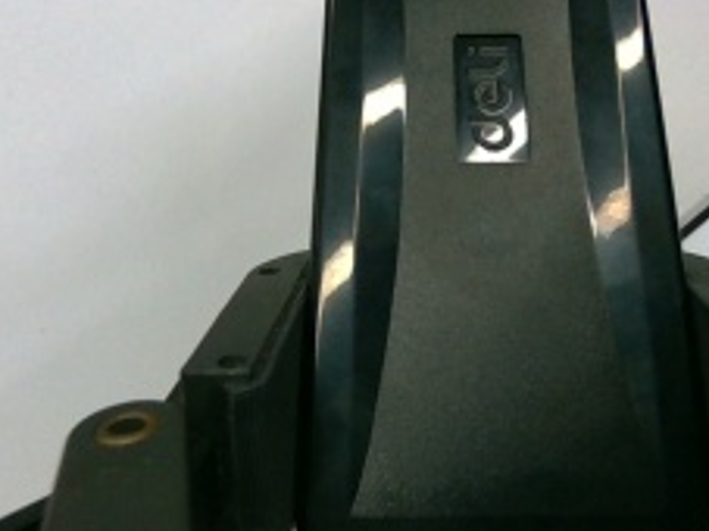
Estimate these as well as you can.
### Estimate depth: the point at (520,73). A rough figure will do.
From the viewpoint of this photo, the point at (520,73) is 9 cm away.

### is the point at (235,26) more distant from the lens than the glossy black eraser seen at (498,238)
Yes or no?
Yes

### What depth does the camera see the point at (632,238) at? A rough figure will do.
The point at (632,238) sits 8 cm from the camera.

